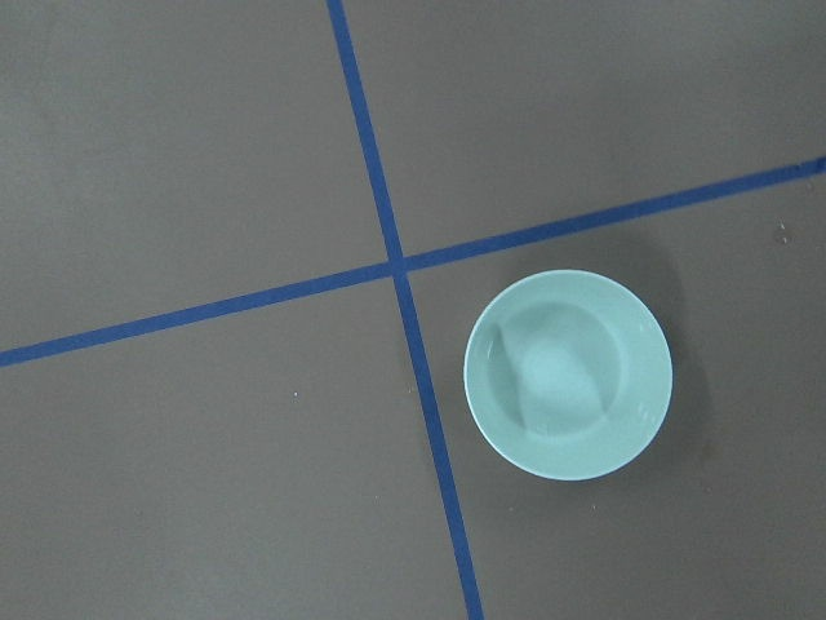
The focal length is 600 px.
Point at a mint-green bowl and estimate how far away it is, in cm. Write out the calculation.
Pixel: (569, 358)
Opposite edges: (567, 270), (567, 479)
Apparent size = 479 - 270 = 209 px
Actual size ≈ 12.9 cm
Depth = focal length × actual size / apparent size = 600 × 12.9 / 209 = 37.0 cm
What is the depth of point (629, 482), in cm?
39.0
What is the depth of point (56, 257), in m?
0.408
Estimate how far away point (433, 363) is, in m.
0.396
